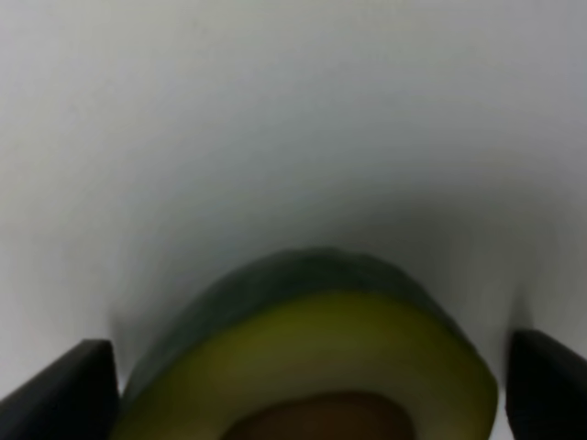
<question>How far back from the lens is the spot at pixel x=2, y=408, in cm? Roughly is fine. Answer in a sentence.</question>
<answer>The distance between the lens and the spot at pixel x=2, y=408 is 8cm.</answer>
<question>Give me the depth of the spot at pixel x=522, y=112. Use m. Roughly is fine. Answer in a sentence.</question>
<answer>Relative to the camera, the spot at pixel x=522, y=112 sits at a depth of 0.11m.</answer>
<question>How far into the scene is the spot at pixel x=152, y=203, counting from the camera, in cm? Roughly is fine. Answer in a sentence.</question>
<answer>From where the picture was taken, the spot at pixel x=152, y=203 is about 12cm away.</answer>
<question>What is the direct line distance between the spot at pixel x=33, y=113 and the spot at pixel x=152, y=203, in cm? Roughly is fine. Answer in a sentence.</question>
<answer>In the real scene, the spot at pixel x=33, y=113 and the spot at pixel x=152, y=203 are separated by 3cm, point to point.</answer>
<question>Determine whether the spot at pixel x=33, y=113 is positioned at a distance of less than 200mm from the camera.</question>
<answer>yes</answer>
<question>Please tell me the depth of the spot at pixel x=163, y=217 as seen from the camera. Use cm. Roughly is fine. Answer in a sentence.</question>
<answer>Measured from the camera, the spot at pixel x=163, y=217 is 12cm away.</answer>
